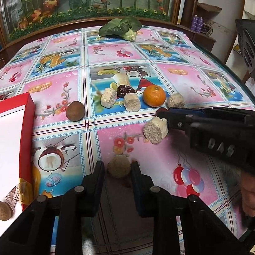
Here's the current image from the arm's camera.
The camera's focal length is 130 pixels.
Of the two, the spot at pixel (x=171, y=50) and the orange @ (x=154, y=95), the farther is the spot at pixel (x=171, y=50).
Along the camera's viewing axis, the tablecloth @ (x=192, y=105) is twenty centimetres out.
The spot at pixel (x=198, y=92) appears at a camera distance of twenty-two centimetres.
Measured from the camera, the closer of the spot at pixel (x=46, y=73) and the spot at pixel (x=110, y=56) is the spot at pixel (x=46, y=73).
The distance separating the tablecloth @ (x=192, y=105) and the orange @ (x=154, y=95) is roughly eight centimetres.
The spot at pixel (x=54, y=146) and the spot at pixel (x=50, y=99) differ in depth, and the closer of them is the spot at pixel (x=54, y=146).
The spot at pixel (x=37, y=131) and the spot at pixel (x=171, y=50) are forty-two centimetres apart.
